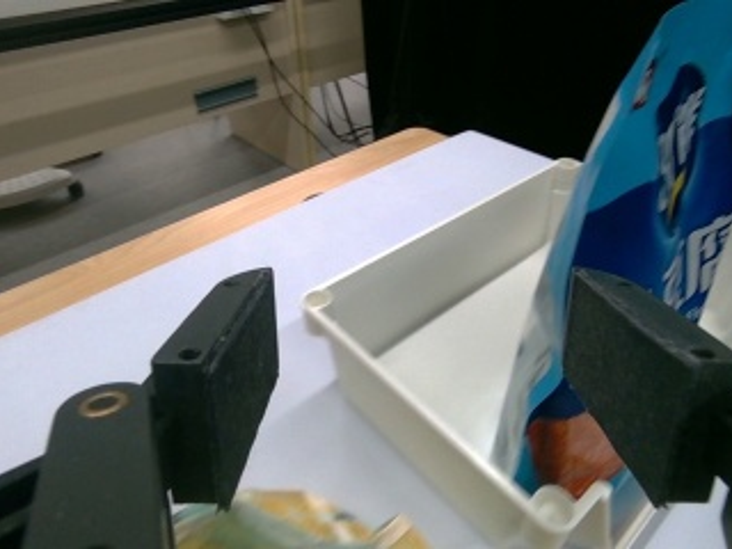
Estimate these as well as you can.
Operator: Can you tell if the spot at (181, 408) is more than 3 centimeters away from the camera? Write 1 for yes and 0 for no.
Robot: 1
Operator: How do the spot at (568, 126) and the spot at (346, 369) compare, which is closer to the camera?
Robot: spot at (346, 369)
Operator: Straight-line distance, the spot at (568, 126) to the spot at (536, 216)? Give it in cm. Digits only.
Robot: 100
